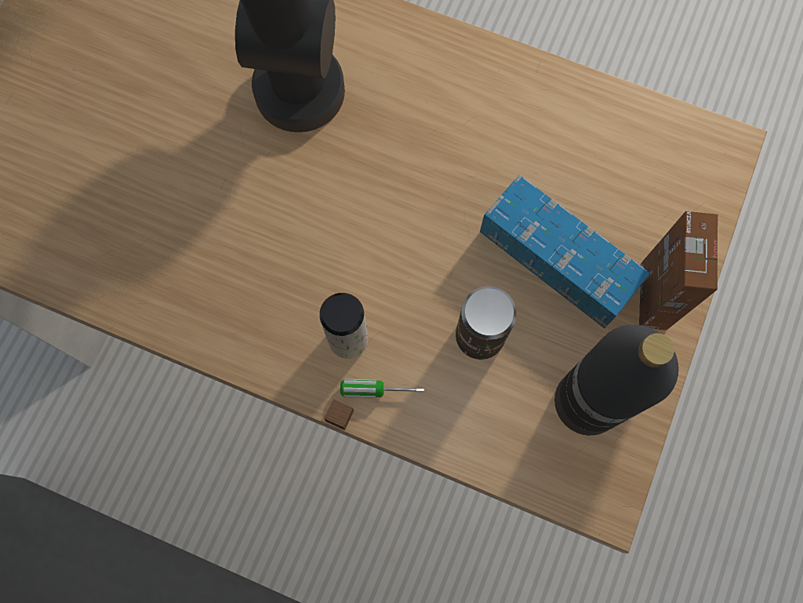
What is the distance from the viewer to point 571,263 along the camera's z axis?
3.544ft

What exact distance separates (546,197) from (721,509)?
1.184m

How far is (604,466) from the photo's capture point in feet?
3.522

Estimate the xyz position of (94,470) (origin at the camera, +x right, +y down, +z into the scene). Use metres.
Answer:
(-0.721, 0.397, 1.976)

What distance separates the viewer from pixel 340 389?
3.546 feet

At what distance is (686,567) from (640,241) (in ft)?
3.523

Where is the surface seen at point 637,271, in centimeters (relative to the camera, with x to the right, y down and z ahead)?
(30.3, -3.9, 107.7)

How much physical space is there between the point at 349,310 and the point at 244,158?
0.333m

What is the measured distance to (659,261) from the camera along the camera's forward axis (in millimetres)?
1055

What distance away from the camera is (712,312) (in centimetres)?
208.3

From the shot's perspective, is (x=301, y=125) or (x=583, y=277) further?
(x=301, y=125)

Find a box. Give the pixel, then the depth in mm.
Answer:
(680,271), 965 mm

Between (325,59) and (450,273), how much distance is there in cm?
32.4

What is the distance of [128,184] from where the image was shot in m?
1.181

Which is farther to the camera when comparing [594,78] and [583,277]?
[594,78]

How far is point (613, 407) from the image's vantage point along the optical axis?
890mm

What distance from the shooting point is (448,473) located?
107.1cm

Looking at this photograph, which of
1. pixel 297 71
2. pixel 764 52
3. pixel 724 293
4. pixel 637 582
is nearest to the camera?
pixel 297 71
